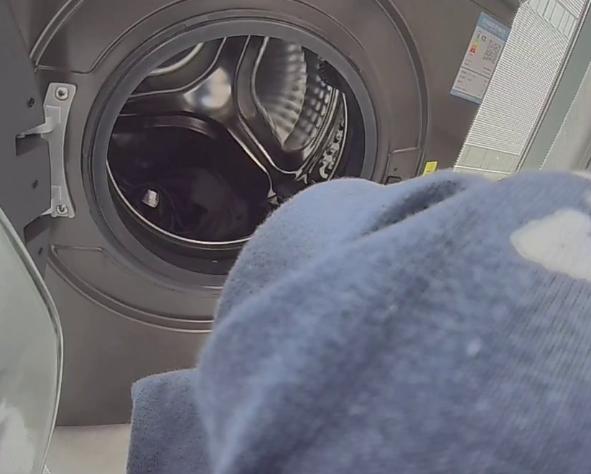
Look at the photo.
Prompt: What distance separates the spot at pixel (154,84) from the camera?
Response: ~550 millimetres

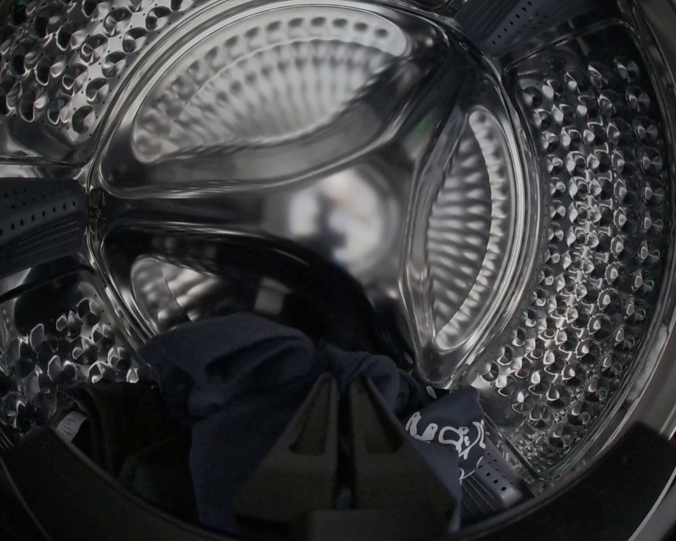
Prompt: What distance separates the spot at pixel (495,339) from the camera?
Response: ~232 millimetres

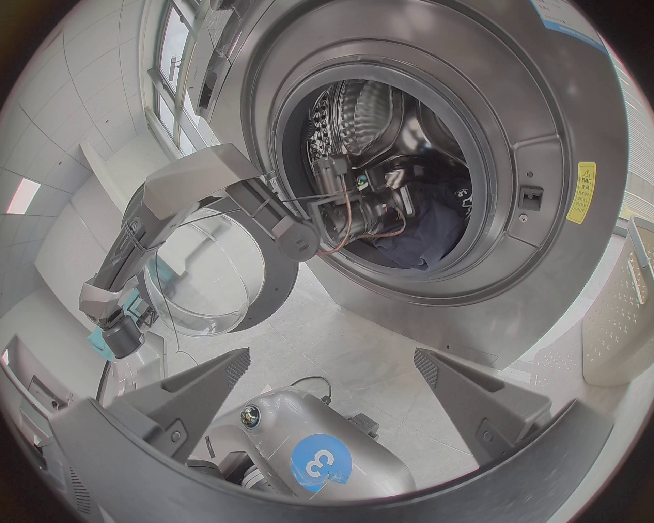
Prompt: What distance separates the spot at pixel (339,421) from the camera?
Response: ~240 millimetres

